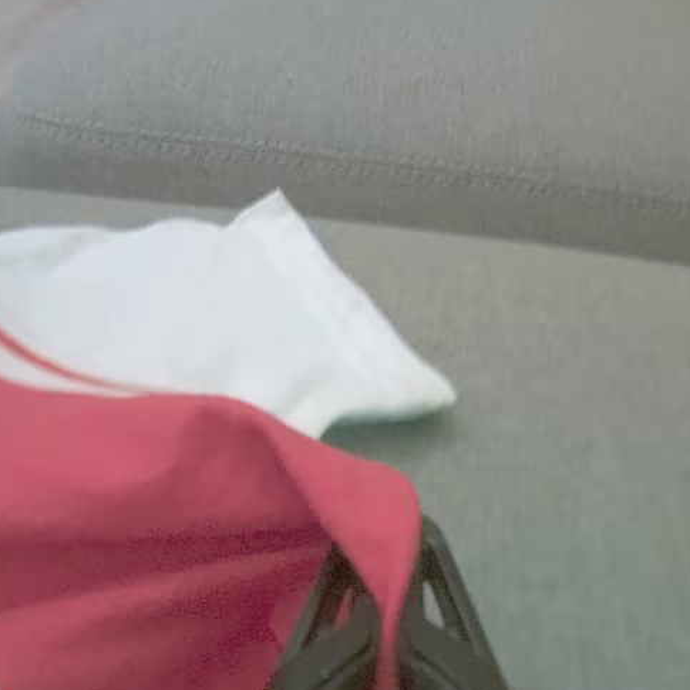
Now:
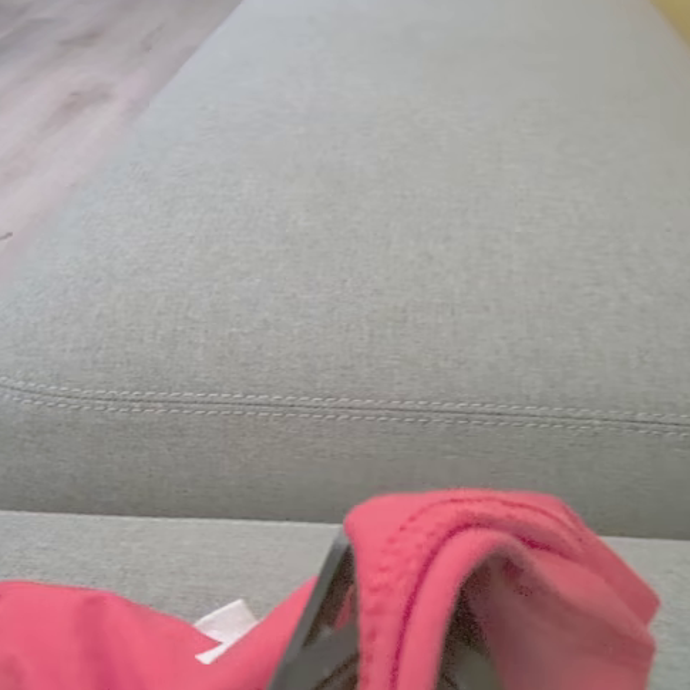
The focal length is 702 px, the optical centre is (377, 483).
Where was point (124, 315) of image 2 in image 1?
[158, 66]
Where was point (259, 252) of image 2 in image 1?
[286, 28]
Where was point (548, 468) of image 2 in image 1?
[536, 232]
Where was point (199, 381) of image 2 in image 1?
[225, 128]
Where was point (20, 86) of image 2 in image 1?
out of view
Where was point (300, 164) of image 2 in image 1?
out of view
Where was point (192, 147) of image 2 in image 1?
out of view
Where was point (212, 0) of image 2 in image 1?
out of view
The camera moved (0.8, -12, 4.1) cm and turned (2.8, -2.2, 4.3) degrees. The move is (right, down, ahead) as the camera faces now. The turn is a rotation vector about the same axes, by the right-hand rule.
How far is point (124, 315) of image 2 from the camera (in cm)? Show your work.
In image 1: (158, 66)
Lens distortion: small
Without the rotation = (158, 66) rotated by (-2.8, 2.2, -4.3) degrees = (164, 131)
Shift in y = 131 - 315 = -184 px
Pixels from centre = 131 - 483 = -352 px
Depth = (focal length * move down - pixels from centre * move ahead) / shift = (702 * (-12) - (-352) * 4.1) / (-184) = (-8424 - (-1443.2)) / (-184) = -6980.8 / (-184) = 37.9 cm
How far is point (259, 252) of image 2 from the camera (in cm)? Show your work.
In image 1: (286, 28)
Lens distortion: small
Without the rotation = (286, 28) rotated by (-2.8, 2.2, -4.3) degrees = (284, 84)
Shift in y = 84 - 252 = -168 px
Pixels from centre = 84 - 483 = -399 px
Depth = (focal length * move down - pixels from centre * move ahead) / shift = (702 * (-12) - (-399) * 4.1) / (-168) = (-8424 - (-1635.9)) / (-168) = -6788.1 / (-168) = 40.4 cm
